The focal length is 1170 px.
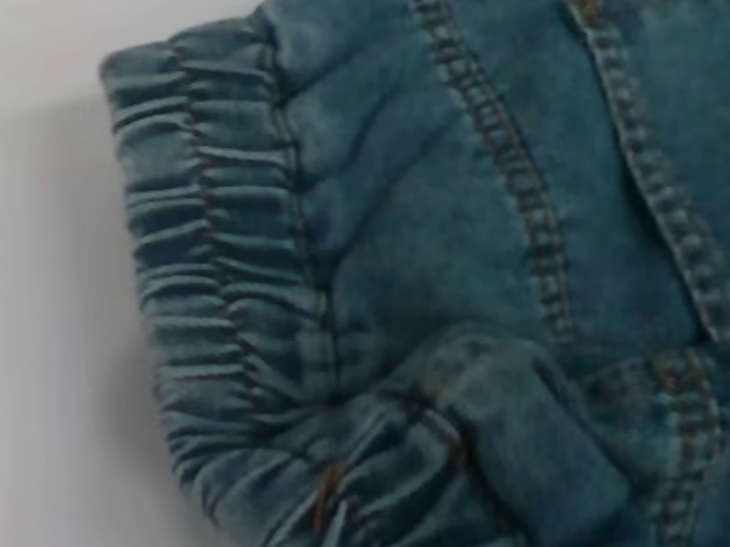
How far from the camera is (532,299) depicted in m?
0.29

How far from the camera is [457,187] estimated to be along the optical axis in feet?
0.98

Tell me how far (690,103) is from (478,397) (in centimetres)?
11.5

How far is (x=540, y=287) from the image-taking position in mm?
289

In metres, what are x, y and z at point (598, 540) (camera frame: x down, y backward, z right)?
(0.059, -0.255, 0.051)

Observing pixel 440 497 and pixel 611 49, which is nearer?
pixel 440 497

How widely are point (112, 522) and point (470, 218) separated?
11.2 centimetres

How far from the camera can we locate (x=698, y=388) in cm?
28.0

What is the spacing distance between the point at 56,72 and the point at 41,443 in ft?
0.34

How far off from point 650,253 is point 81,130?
152 millimetres

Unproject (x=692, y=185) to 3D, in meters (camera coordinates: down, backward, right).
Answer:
(-0.024, -0.311, 0.088)

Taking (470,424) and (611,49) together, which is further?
(611,49)

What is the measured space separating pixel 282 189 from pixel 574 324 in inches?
3.17

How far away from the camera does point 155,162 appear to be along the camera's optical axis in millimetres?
292

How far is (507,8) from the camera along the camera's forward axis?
32.5 centimetres

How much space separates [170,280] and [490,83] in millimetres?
101

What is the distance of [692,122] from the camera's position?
0.32 meters

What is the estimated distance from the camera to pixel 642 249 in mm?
301

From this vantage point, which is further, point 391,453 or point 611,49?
point 611,49

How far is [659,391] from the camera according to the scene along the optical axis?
0.917 ft

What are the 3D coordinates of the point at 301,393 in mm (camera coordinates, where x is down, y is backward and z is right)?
(28, -276, -15)
